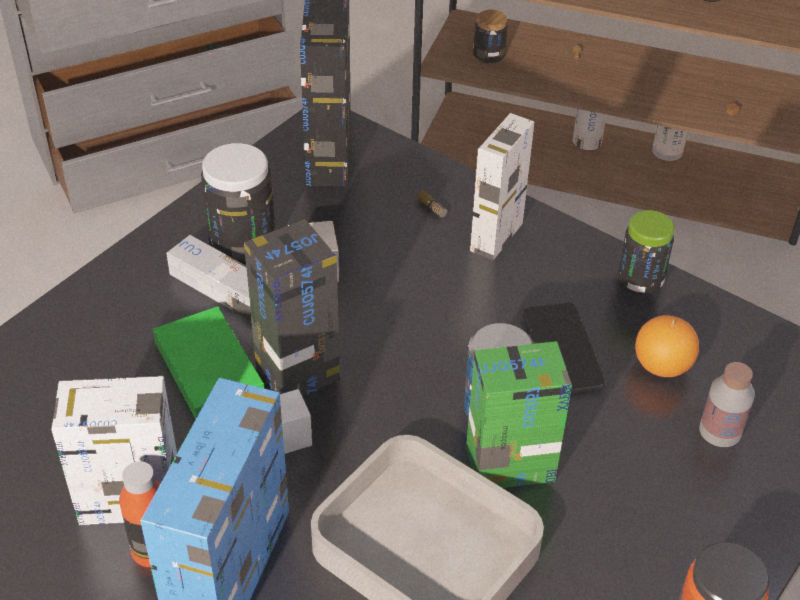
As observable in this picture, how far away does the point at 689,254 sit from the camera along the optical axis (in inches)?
101.50

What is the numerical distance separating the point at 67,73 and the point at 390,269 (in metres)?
1.344

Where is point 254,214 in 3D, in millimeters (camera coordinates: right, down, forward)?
(-184, -108, 1564)

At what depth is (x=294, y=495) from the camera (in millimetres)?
1359

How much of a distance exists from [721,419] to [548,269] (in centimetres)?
33.5

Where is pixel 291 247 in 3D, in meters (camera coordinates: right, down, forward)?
(-0.118, -0.057, 1.342)

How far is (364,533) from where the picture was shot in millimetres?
1322

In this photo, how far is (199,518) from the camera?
109.6 centimetres

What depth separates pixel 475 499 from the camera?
1.354 meters

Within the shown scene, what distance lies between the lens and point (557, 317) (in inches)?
60.93

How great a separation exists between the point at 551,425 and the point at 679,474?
187 millimetres

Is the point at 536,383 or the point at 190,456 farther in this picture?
the point at 536,383

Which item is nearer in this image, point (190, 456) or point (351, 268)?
point (190, 456)

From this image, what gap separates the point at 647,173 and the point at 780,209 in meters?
0.295

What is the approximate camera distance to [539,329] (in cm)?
153.2

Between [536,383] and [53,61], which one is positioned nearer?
[536,383]

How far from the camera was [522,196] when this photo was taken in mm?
1637
